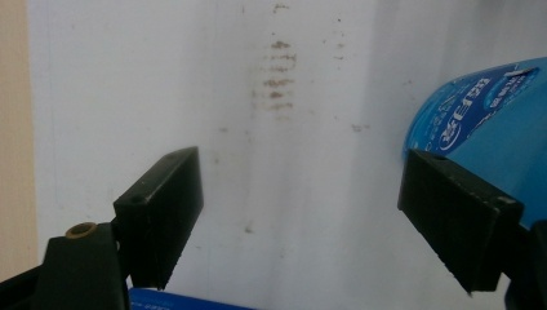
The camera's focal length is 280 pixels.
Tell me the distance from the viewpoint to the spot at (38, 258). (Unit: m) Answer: 0.320 meters, roughly.
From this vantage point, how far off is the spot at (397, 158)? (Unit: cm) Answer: About 25.4 centimeters.
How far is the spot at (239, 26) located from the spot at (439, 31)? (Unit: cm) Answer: It comes to 17.5 centimeters.
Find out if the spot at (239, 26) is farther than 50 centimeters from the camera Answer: no
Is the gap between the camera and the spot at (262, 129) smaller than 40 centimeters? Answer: yes
